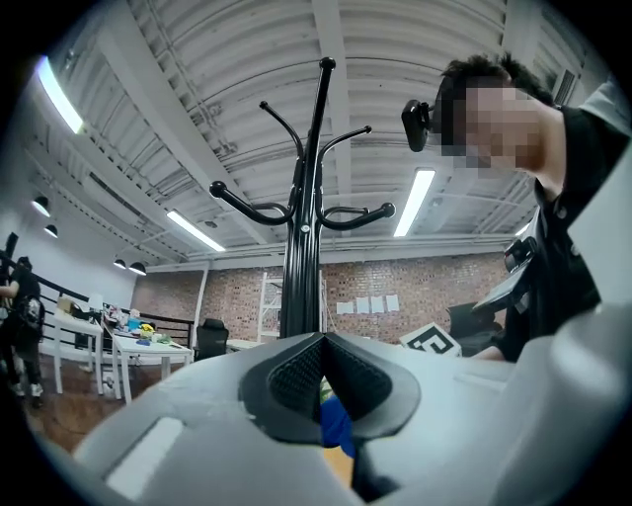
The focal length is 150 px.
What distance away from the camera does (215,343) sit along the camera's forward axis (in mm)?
1813

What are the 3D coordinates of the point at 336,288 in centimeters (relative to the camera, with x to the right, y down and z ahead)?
(26.1, 55.7, 277.9)

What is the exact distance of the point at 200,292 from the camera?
305.5 cm

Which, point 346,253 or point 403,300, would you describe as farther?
point 346,253

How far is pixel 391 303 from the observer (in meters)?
2.511

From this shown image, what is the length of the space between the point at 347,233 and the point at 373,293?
1.198 m

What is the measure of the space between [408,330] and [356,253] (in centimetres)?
174.7

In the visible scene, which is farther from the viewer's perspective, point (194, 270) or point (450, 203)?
point (194, 270)

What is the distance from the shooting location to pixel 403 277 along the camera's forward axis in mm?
2654

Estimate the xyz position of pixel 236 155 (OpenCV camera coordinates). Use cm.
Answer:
(-104.6, -125.8, 145.8)

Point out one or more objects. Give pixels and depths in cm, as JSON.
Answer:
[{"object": "sheets", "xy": [365, 306], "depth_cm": 256.5}, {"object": "brick wall", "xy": [434, 292], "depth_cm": 243.5}]

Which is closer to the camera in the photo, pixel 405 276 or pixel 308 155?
pixel 308 155

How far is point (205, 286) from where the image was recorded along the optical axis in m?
3.234

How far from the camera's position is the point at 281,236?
10.466 ft

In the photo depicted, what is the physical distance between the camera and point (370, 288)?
8.792 feet

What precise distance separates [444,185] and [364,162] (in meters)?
1.339

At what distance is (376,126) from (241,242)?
3.323 metres

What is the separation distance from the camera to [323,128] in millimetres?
1259
